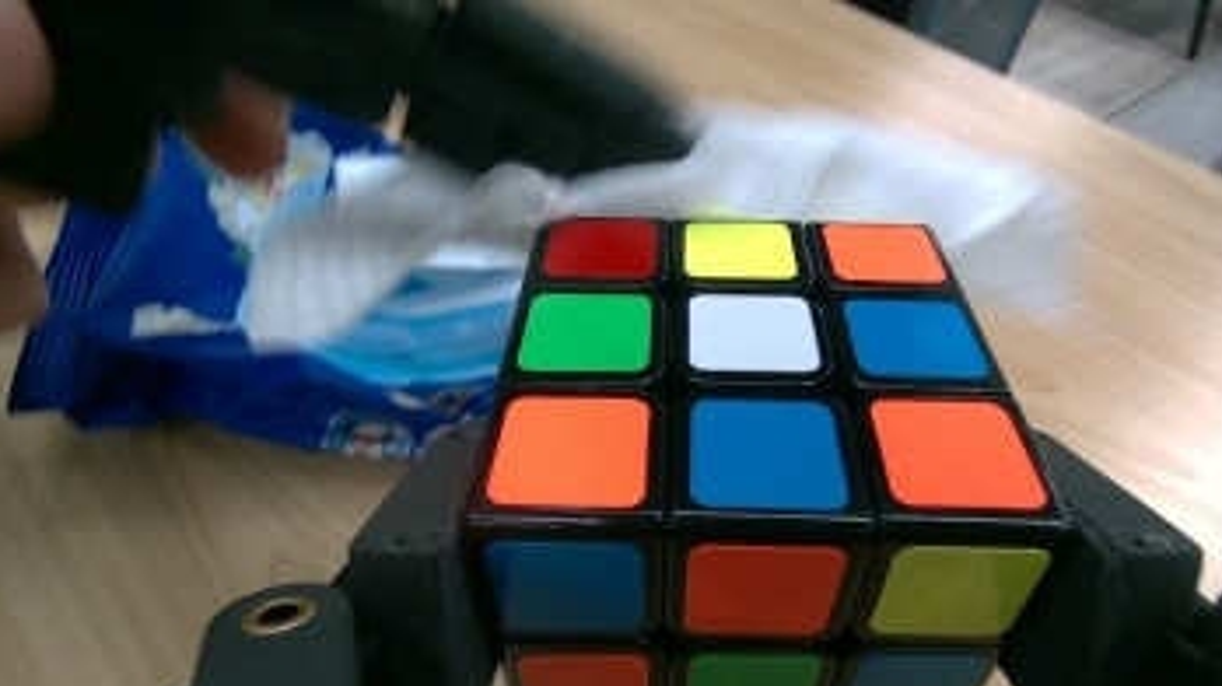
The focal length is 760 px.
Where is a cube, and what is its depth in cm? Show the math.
Pixel: (751, 463)
Edge pixels: (470, 498), (1055, 498)
Apparent span = 1055 - 470 = 585 px
Real span ≈ 5.0 cm
Distance from the camera = focal length × real span / apparent span = 760 × 5.0 / 585 = 6.5 cm
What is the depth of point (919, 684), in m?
0.078
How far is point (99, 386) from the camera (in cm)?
17.4
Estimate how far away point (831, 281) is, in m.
0.085
